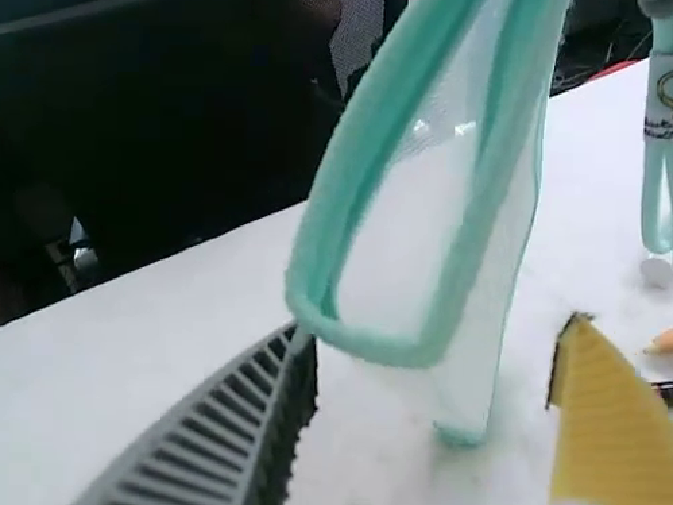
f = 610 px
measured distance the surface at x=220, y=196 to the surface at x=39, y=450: 0.404 m
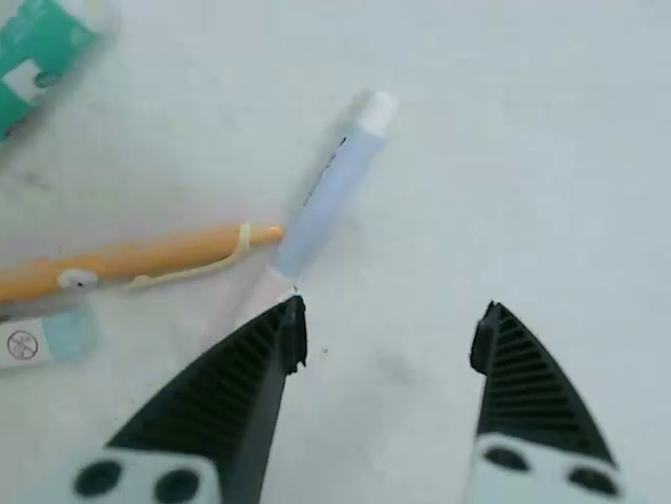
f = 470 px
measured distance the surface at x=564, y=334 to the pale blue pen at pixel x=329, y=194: 0.116 m
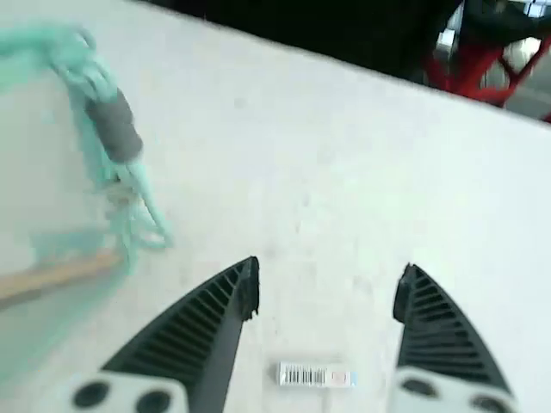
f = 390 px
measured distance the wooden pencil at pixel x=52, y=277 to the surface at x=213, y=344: 0.271 m
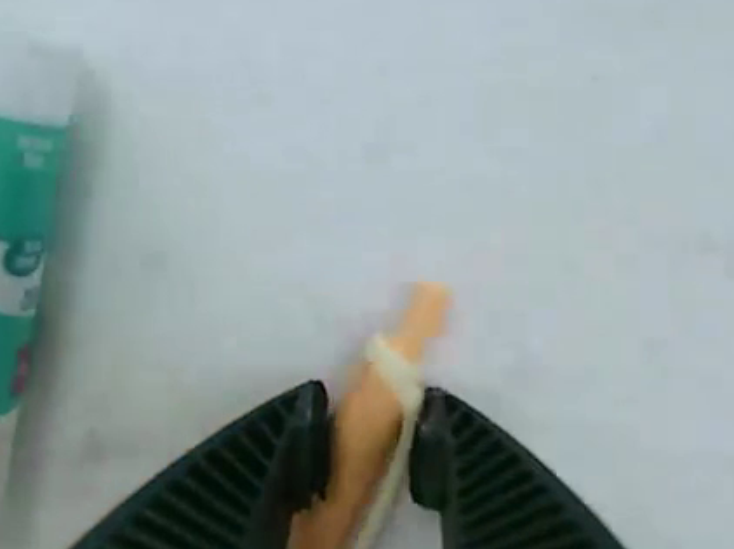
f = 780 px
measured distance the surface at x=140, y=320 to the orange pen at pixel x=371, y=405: 0.049 m
